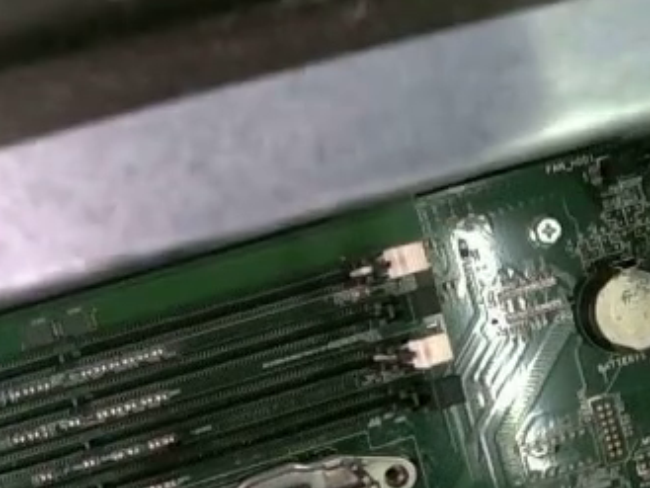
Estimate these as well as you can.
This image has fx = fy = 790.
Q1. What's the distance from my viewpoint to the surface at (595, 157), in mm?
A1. That's 200 millimeters.

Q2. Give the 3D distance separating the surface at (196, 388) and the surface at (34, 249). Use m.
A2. It comes to 0.148 meters.

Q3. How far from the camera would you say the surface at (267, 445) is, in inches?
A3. I'd estimate 7.0 inches.

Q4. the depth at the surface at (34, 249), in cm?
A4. 3.4 centimeters.

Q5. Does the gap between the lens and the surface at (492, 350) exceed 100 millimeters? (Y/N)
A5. Y

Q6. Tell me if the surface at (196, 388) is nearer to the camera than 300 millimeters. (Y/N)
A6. Y

